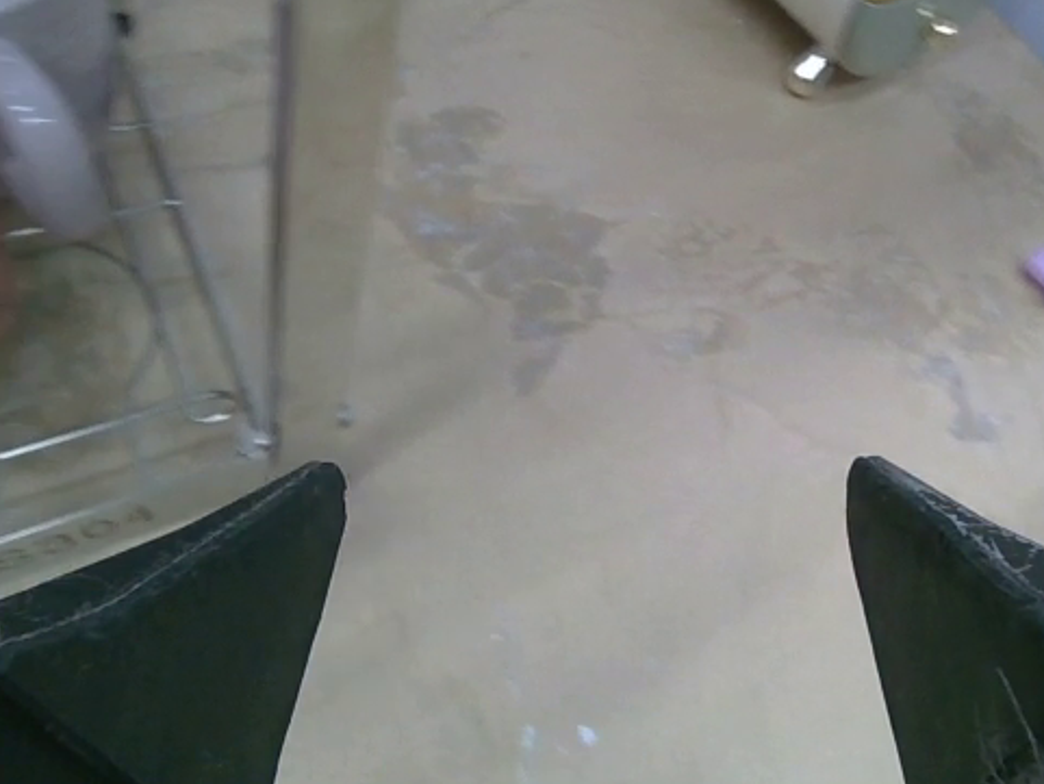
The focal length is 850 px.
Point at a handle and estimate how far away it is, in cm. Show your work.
Position in the image: (48, 172)
Opposite edges: (2, 41), (68, 238)
Size in pixels = √((68 - 2)² + (238 - 41)²) = 208 px
True size ≈ 5.9 cm
Depth = focal length × true size / size in pixels = 850 × 5.9 / 208 = 24.1 cm
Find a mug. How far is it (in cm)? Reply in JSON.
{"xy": [24, 24], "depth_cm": 23.7}
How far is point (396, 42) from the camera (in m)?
0.152
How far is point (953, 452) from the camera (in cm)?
44.7
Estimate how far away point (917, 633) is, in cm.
11.2
